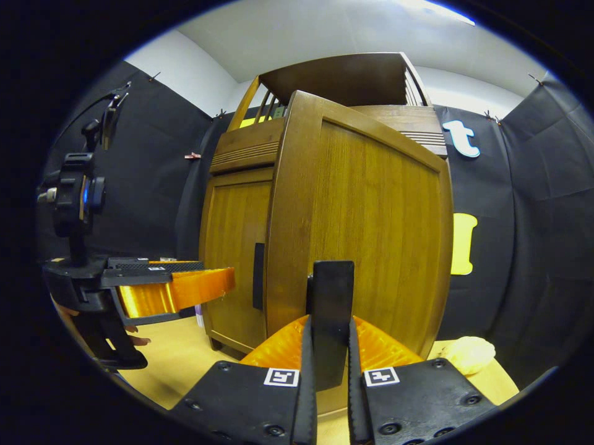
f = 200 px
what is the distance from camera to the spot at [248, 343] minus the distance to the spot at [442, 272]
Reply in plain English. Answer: 168 mm.
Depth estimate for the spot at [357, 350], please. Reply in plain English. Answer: About 82 mm.
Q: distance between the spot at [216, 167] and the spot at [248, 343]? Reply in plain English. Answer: 522 mm or so.
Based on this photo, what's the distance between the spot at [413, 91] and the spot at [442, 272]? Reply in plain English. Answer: That's roughly 681 mm.
